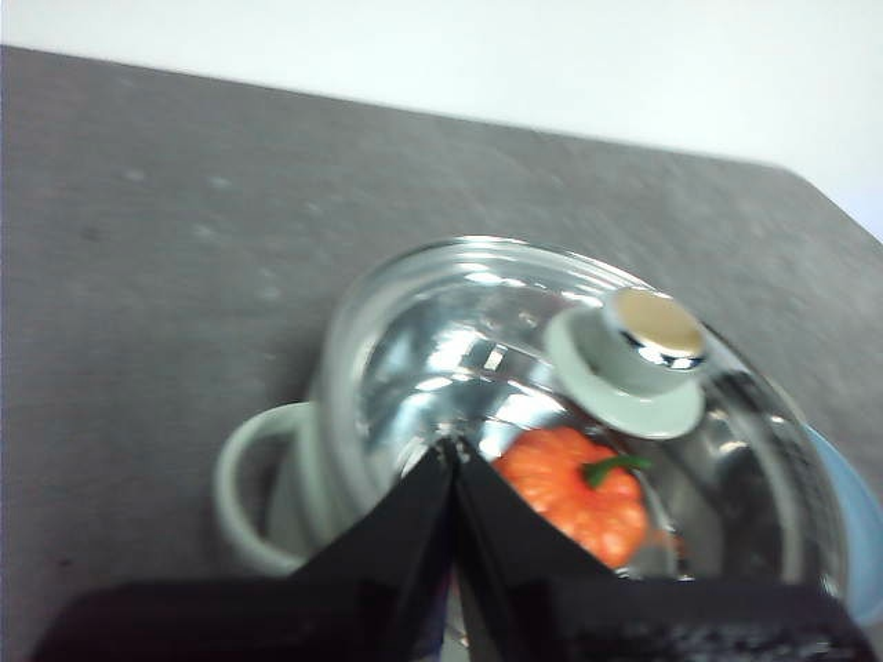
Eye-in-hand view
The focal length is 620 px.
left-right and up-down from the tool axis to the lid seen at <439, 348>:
0.7 cm left and 5.8 cm down
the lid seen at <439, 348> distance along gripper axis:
20.6 cm
